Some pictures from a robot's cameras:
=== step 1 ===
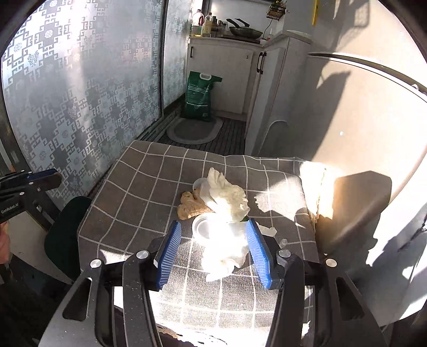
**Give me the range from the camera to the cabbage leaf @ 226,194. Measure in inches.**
7.7

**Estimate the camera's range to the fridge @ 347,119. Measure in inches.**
6.1

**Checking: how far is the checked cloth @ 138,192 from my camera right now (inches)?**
8.0

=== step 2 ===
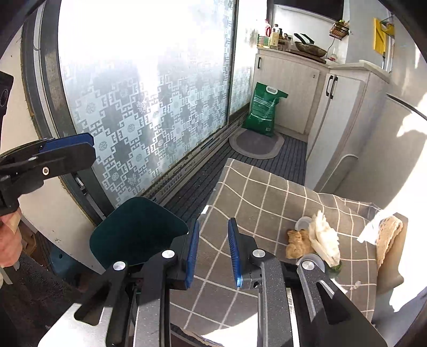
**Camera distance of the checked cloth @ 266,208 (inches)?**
8.7

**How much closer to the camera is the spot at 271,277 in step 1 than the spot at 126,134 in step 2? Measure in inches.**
14.9

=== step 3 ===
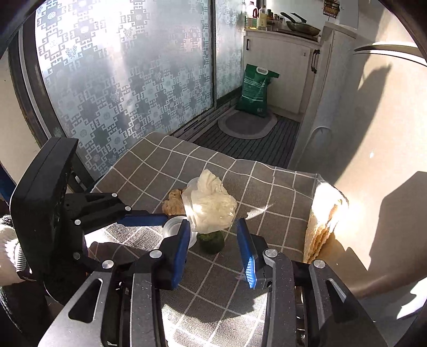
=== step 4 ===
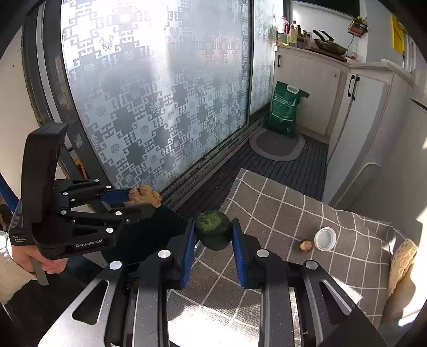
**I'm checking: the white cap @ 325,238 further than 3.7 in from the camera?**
Yes

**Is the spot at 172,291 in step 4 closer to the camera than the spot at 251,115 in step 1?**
Yes

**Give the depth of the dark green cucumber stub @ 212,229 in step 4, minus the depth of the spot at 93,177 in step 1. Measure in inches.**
-17.4

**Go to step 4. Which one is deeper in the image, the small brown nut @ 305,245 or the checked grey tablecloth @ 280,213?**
checked grey tablecloth

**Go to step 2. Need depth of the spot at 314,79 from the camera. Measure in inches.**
35.3

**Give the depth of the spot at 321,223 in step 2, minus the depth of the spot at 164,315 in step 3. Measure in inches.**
2.6

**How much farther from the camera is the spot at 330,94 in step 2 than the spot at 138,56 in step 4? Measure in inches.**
12.3

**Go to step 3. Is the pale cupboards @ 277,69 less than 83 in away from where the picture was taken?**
Yes

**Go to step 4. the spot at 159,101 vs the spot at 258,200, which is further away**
spot at 159,101

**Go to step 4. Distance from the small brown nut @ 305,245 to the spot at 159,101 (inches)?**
20.2

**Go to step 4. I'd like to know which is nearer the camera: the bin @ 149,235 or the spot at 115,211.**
spot at 115,211

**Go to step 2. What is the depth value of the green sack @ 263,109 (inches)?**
47.0

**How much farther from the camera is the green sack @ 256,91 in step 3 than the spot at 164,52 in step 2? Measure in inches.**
28.4

